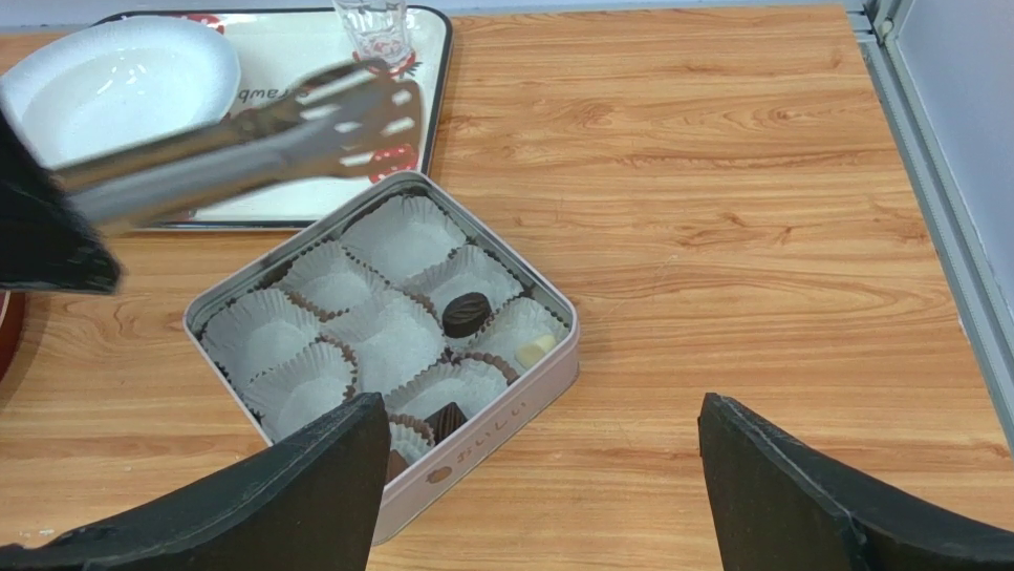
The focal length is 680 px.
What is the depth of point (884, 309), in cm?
46.2
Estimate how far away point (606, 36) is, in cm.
63.0
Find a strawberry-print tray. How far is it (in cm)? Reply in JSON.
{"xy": [289, 42], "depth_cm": 63.3}
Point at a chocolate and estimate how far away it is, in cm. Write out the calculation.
Location: (467, 312)
Edges: (444, 328), (489, 301)
Span in the image = sqrt((489 - 444)^2 + (328 - 301)^2) = 52 px
Actual span: about 3.5 cm
Depth = focal length * actual span / span in the image = 680 * 3.5 / 52 = 45.8 cm
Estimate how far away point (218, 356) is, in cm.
42.8
